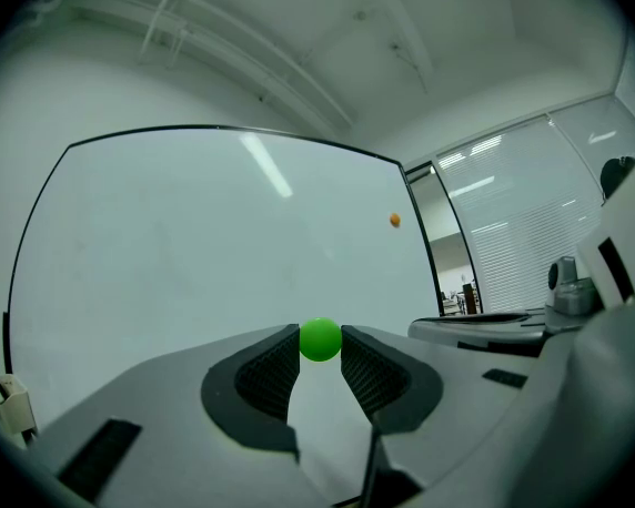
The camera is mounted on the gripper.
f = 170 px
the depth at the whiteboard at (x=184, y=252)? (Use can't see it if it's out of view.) Approximately 9.0 inches.
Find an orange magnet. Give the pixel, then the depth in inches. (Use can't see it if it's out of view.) (x=394, y=221), 14.9 inches
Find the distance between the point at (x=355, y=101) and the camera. Approximately 64.8 inches.
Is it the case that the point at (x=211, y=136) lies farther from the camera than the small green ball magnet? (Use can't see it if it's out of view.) Yes.
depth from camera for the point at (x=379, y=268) Approximately 12.9 inches.
